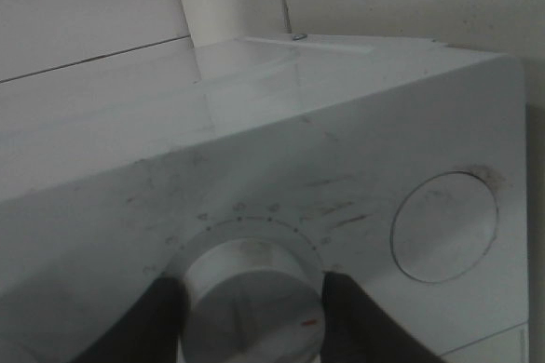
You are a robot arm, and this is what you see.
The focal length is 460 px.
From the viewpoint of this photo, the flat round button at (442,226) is 142 millimeters away.
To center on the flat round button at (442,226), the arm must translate right.
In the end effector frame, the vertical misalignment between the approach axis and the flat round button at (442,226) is 10 millimeters up.
